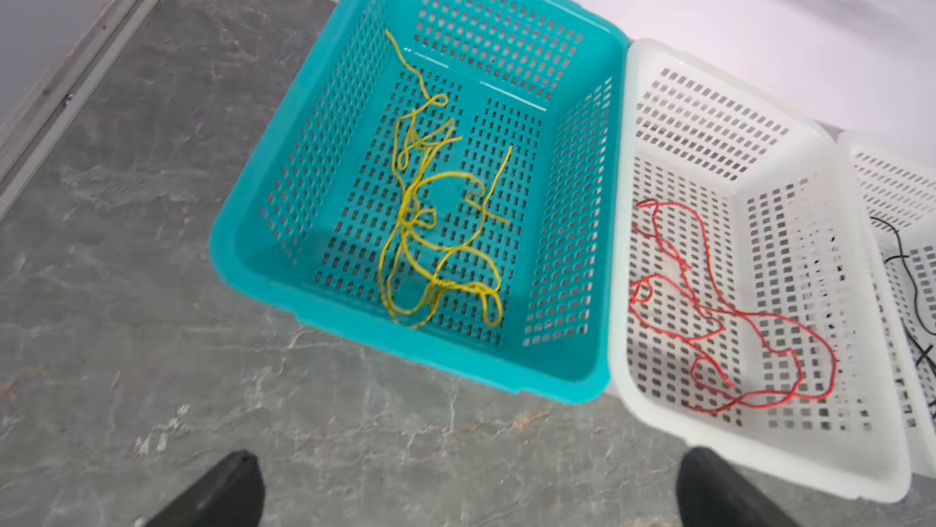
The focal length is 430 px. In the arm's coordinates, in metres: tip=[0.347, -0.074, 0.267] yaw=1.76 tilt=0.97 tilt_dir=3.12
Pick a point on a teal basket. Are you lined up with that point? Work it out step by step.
Teal basket: at (225, 248)
Spot straight below the gripper: (356, 474)
Error right in the image ≈ -0.093 m
Error up in the image ≈ 0.107 m
Image right, in the arm's axes = (cos(yaw), sin(yaw)) = (cos(1.76), sin(1.76)) = (-0.188, 0.982)
Image up, in the arm's axes = (-sin(yaw), cos(yaw)) = (-0.982, -0.188)
Move = error right · image right + error up · image up = -0.093 · (-0.188, 0.982) + 0.107 · (-0.982, -0.188) = (-0.088, -0.111) m
Goal = tip + move = (0.347, -0.074) + (-0.088, -0.111) = (0.259, -0.185) m
Distance to move = √((-0.088)² + (-0.111)²) = 0.142 m
Lined up (within 0.02 m)? 0.142 ≥ 0.02, so no
